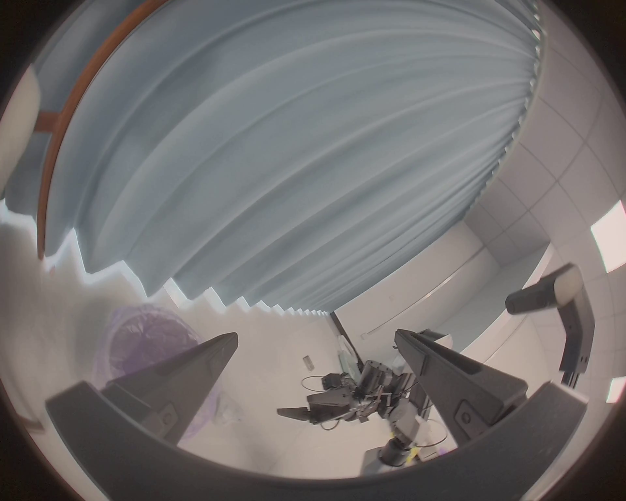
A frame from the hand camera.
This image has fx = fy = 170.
Is it the case that point <228, 387> is closer to the camera than point <210, 160>? Answer yes or no.
No.

Nearer to camera: point <282, 192>, or point <286, 296>?
Point <282, 192>.

How far back from the lens is point <429, 223>? Give it in mm.
Approx. 1315 millimeters.

